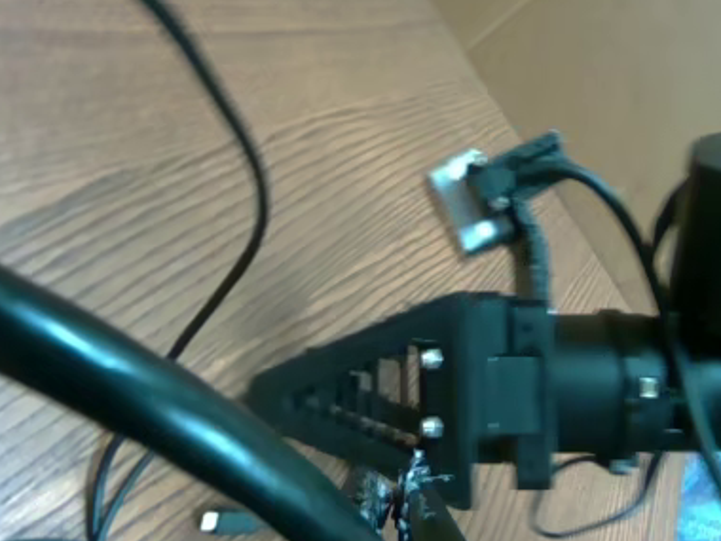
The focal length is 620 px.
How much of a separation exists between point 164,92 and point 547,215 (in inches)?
20.39

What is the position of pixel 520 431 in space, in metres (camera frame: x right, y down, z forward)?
(0.052, 0.052, 0.196)

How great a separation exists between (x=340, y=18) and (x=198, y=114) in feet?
0.89

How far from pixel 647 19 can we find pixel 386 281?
19.87 inches

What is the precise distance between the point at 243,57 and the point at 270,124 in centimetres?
6.2

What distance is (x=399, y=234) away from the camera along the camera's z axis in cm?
52.7

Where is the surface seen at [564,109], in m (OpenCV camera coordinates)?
(0.270, -0.213, 0.803)

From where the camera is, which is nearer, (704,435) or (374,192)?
(704,435)

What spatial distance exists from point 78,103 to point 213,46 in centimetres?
14.0

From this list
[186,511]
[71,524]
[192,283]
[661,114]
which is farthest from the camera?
[661,114]

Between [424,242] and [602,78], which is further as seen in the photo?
[602,78]

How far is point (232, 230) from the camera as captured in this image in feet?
1.31

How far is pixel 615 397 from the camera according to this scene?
0.722ft

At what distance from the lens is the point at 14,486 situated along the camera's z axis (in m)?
0.25

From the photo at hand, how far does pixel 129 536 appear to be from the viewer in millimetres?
274

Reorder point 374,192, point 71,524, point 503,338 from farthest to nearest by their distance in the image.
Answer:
1. point 374,192
2. point 71,524
3. point 503,338

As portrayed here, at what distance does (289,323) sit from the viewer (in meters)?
0.40

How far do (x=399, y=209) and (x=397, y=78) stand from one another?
189 millimetres

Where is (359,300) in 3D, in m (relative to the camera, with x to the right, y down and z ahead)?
(0.000, 0.022, 0.452)

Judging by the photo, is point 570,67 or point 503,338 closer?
point 503,338

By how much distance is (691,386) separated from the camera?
216mm

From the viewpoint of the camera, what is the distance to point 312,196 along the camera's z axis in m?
0.47

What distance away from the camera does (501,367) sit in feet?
0.64
